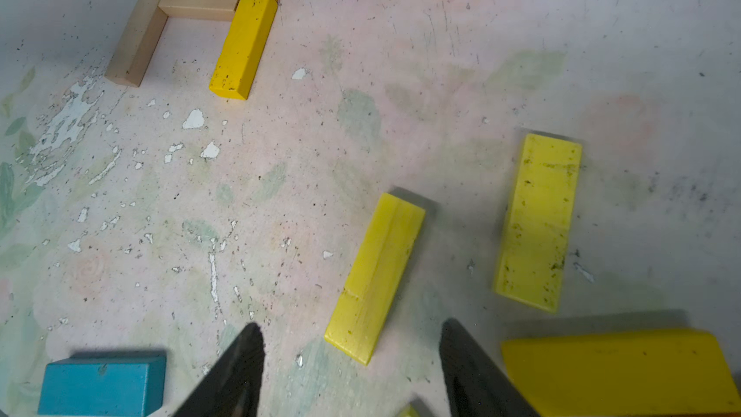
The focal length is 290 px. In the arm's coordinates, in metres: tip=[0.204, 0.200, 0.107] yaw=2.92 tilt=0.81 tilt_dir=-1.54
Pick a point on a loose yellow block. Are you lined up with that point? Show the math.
Loose yellow block: at (373, 279)
Where the gripper would land if lowered straight down: (381, 304)
Gap right in the picture ~ -0.004 m
Gap up in the picture ~ 0.013 m
Picture right, in the arm's axes = (cos(yaw), sin(yaw)) = (cos(2.92), sin(2.92)) = (-0.976, 0.220)
Picture up, in the arm's axes = (-sin(yaw), cos(yaw)) = (-0.220, -0.976)
Move = gap right * picture right + gap up * picture up = -0.004 * (-0.976, 0.220) + 0.013 * (-0.220, -0.976) = (0.001, -0.014) m
Target = tip + move = (0.204, 0.200) + (0.001, -0.014) = (0.205, 0.186) m
Length of the move = sqrt(0.001**2 + (-0.014)**2) = 0.014 m
Lined up (within 0.02 m)? 0.014 < 0.02, so yes
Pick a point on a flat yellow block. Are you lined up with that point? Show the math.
Flat yellow block: at (537, 221)
Where the gripper would land if lowered straight down: (381, 304)
Gap right in the picture ~ 0.089 m
Gap up in the picture ~ 0.044 m
Picture right, in the arm's axes = (cos(yaw), sin(yaw)) = (cos(2.92), sin(2.92)) = (-0.976, 0.220)
Picture up, in the arm's axes = (-sin(yaw), cos(yaw)) = (-0.220, -0.976)
Move = gap right * picture right + gap up * picture up = 0.089 * (-0.976, 0.220) + 0.044 * (-0.220, -0.976) = (-0.097, -0.023) m
Target = tip + move = (0.204, 0.200) + (-0.097, -0.023) = (0.107, 0.177) m
Length of the move = sqrt((-0.097)**2 + (-0.023)**2) = 0.100 m
Lined up (within 0.02 m)? 0.100 >= 0.02, so no
